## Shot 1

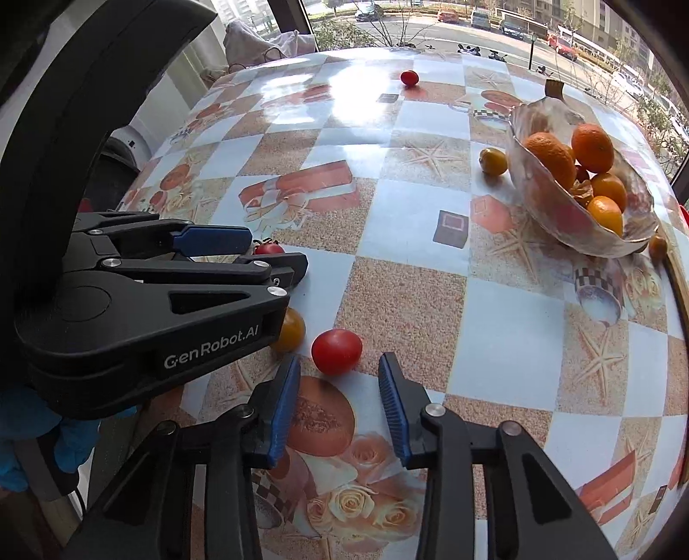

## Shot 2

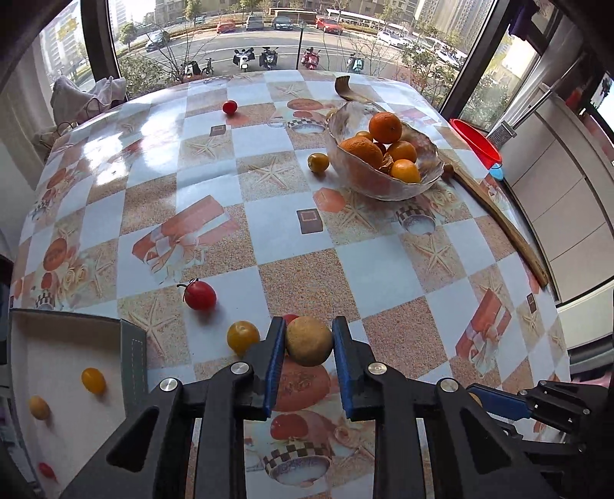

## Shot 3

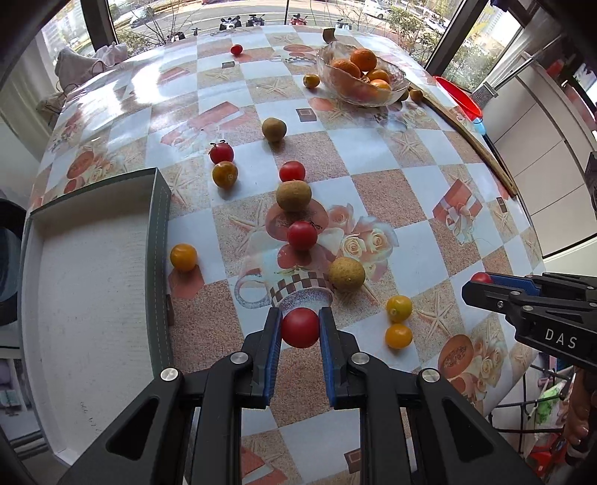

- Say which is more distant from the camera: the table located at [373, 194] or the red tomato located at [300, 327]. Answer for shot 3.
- the table
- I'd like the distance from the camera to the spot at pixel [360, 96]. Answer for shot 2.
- 31.3 centimetres
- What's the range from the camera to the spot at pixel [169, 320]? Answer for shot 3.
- 15.4 centimetres
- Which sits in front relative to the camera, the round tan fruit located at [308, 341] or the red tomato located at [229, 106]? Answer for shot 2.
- the round tan fruit
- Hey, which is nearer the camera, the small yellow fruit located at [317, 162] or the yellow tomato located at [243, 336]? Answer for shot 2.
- the yellow tomato
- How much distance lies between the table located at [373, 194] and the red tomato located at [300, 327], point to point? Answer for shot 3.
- 15.3 centimetres
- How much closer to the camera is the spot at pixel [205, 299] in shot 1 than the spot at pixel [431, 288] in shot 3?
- 11.8 centimetres
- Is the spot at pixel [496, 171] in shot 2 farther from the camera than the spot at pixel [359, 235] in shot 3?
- yes
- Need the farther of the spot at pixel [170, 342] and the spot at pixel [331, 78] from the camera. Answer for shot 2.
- the spot at pixel [331, 78]
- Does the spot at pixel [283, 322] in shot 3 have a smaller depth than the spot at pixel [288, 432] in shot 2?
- yes
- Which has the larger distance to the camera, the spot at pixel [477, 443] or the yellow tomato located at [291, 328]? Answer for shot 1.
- the yellow tomato located at [291, 328]
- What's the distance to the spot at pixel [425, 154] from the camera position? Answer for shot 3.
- 23.8 centimetres
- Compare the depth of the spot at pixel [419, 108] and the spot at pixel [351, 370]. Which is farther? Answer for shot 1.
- the spot at pixel [419, 108]
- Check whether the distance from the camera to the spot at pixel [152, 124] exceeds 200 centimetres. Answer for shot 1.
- no
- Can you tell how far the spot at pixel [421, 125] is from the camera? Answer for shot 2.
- 31.5 centimetres
